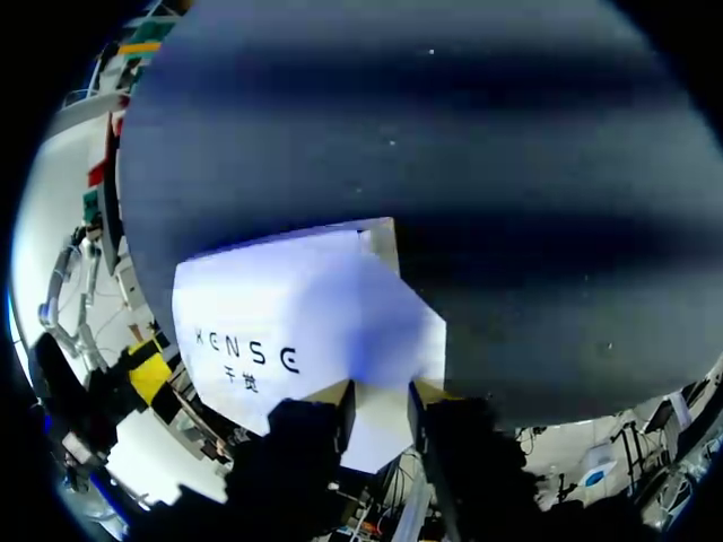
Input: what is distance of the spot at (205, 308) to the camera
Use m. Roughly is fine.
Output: Roughly 0.14 metres.
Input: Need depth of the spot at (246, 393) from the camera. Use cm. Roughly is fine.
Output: Roughly 14 centimetres.
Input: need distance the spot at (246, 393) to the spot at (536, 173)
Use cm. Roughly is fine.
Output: Roughly 23 centimetres.
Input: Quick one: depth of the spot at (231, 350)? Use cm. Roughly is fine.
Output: Roughly 14 centimetres.
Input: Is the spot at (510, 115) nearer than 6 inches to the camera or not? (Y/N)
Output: Y.
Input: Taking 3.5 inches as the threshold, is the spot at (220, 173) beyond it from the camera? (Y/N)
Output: Y.
